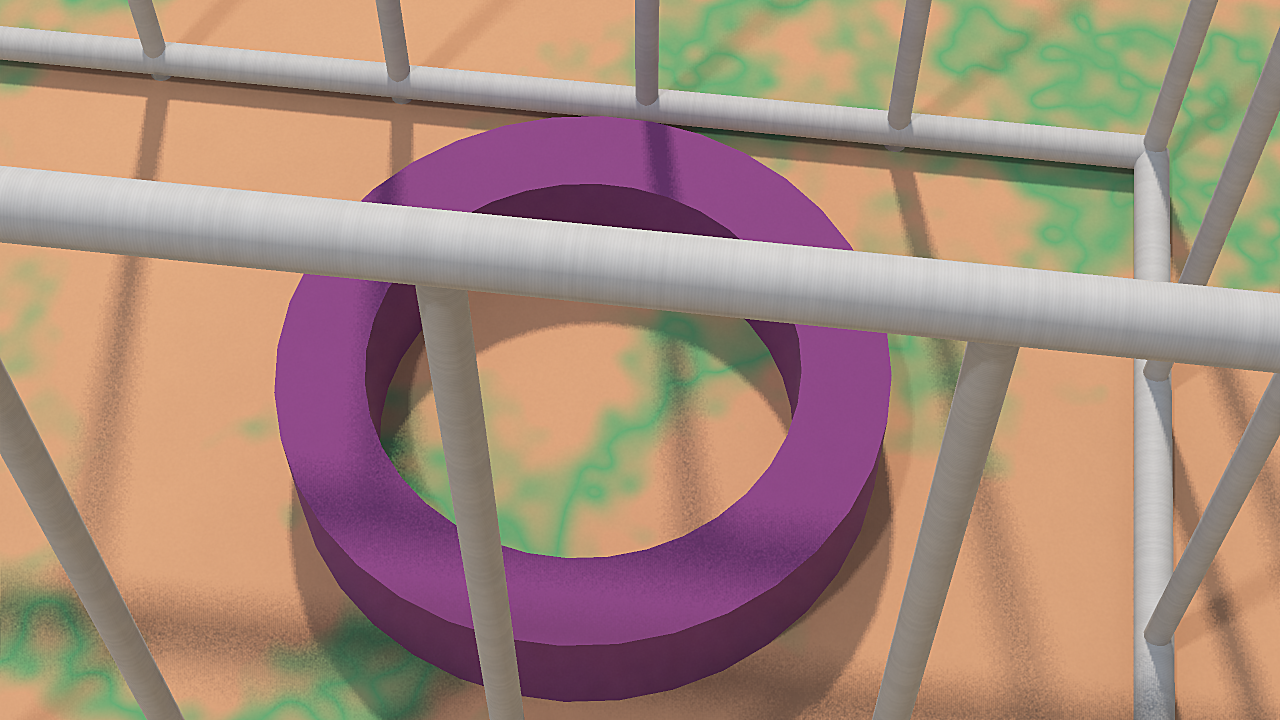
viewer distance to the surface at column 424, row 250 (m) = 0.18
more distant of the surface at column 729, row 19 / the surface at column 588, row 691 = surface at column 729, row 19
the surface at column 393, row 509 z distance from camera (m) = 0.35
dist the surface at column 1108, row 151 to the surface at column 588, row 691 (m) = 0.15
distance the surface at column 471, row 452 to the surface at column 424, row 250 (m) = 0.04
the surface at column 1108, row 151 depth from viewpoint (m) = 0.41
